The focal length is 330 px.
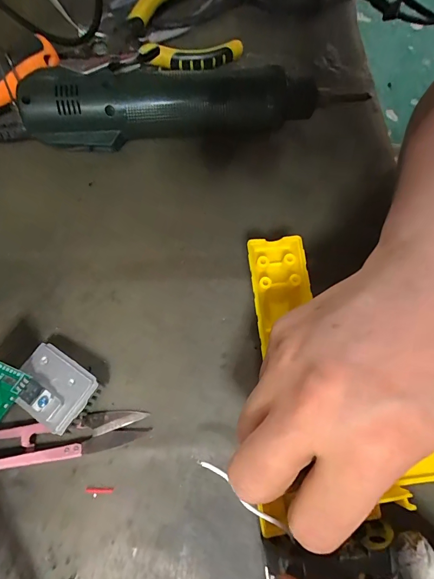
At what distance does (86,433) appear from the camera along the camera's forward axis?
0.183 meters

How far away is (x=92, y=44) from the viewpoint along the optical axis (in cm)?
27.1

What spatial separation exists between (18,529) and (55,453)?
40 millimetres

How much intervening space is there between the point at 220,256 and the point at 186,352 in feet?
0.228

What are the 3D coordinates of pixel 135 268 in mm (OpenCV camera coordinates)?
(-55, -14, 220)

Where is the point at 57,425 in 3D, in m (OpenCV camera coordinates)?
(-0.083, 0.071, 0.170)

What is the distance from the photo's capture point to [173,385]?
19.5cm

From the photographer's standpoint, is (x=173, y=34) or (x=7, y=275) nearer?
(x=7, y=275)

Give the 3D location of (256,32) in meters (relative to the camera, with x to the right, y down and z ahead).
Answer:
(0.039, -0.252, 0.322)

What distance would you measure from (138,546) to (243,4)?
1.409 feet

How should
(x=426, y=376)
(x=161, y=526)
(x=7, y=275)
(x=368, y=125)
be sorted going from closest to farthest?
1. (x=426, y=376)
2. (x=161, y=526)
3. (x=7, y=275)
4. (x=368, y=125)

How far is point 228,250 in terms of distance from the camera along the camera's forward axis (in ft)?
0.751

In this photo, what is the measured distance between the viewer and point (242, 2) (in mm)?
308

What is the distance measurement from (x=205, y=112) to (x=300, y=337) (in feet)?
0.612

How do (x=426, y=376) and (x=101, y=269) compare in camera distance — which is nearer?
(x=426, y=376)

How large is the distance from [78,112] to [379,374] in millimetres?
238

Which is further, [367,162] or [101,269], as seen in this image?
[367,162]

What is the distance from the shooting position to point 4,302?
0.210 m

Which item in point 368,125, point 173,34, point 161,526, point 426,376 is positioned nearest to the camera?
point 426,376

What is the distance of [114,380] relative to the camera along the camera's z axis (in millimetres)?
196

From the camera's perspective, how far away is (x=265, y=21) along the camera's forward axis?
0.316 meters

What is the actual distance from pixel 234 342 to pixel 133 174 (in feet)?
0.475

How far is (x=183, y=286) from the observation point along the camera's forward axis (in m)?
0.216
